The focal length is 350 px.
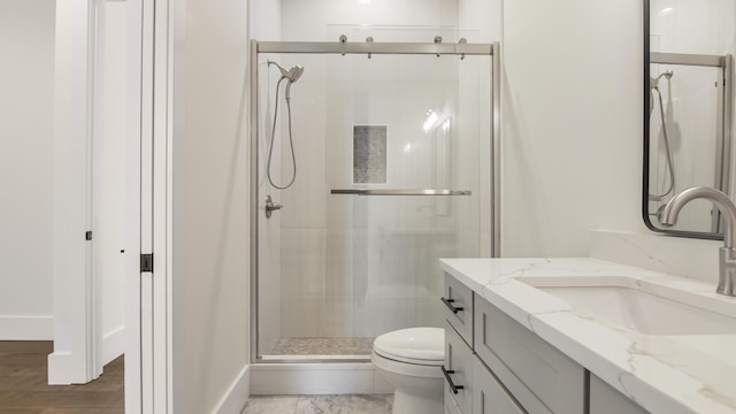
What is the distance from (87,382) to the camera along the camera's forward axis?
6.89 feet

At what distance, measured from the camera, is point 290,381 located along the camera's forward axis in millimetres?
2053

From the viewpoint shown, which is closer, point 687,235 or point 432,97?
point 687,235

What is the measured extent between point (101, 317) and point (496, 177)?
2.59 m

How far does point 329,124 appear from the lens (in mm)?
2361

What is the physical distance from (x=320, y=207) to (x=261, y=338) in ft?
2.91

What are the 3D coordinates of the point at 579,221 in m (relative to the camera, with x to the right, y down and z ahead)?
(0.87, 0.06, 1.46)

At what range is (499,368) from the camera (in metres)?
0.82

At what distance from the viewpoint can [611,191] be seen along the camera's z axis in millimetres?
1299

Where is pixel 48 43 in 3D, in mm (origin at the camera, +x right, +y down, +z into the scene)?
(-2557, -1313, 2838)

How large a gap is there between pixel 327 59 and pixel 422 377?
191cm

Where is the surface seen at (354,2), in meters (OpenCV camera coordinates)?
(-0.11, -1.71, 2.97)

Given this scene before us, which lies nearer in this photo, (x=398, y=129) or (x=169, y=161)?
(x=169, y=161)

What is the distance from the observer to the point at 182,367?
1211 mm

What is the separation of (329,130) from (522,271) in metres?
1.64

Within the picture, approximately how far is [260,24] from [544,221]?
2092 mm

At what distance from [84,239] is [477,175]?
2.43 meters

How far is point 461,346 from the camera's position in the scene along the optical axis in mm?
1107

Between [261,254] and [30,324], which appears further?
[30,324]

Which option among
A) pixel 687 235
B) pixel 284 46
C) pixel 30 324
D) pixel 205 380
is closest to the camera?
pixel 687 235

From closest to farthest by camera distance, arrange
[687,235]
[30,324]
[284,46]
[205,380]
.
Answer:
[687,235] → [205,380] → [284,46] → [30,324]

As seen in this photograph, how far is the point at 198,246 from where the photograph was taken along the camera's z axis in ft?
4.48

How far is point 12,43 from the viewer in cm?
281
